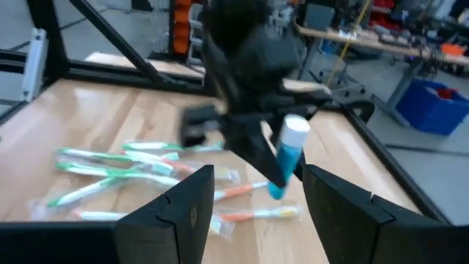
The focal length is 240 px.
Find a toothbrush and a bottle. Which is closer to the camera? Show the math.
Toothbrush: at (286, 212), depth ≈ 35.4 cm
Bottle: at (295, 127), depth ≈ 20.5 cm
Depths: 20.5 < 35.4
Closer to the camera: bottle
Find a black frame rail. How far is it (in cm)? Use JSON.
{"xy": [142, 77], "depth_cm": 57.9}
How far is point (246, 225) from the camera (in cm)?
32.5
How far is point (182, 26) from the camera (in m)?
2.369
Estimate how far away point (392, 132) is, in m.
2.410
